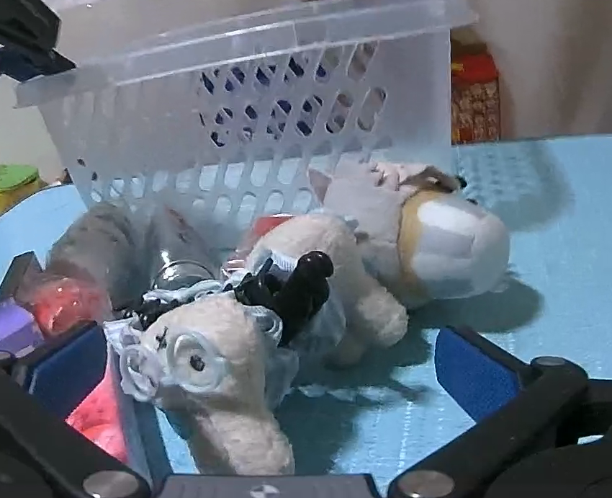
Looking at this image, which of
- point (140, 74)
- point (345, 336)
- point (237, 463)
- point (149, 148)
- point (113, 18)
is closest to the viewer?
point (237, 463)

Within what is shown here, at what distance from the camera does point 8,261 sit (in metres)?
0.38

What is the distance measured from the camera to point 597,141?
0.38m

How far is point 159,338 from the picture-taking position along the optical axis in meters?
0.15

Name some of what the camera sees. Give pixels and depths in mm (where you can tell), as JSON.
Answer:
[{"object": "fuzzy cream plush toy", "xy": [222, 367], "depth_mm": 144}, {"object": "clear bottle", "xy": [106, 237]}]

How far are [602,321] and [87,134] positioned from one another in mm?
289

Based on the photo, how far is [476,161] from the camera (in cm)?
37.8

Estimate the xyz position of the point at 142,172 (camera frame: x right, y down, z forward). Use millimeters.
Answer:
(-96, -44, 305)

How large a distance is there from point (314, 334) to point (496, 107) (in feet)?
3.39

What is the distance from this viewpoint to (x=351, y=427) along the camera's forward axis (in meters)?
0.18

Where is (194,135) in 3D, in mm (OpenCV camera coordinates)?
(-60, -61, 283)

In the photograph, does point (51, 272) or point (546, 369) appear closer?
point (546, 369)

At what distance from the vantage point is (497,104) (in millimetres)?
1072

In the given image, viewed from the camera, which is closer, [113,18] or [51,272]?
[51,272]

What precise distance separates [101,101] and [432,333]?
0.21 m

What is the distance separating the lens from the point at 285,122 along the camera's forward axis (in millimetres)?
268

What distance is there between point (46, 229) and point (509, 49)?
1.00 meters

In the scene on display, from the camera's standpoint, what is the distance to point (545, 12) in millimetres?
1015
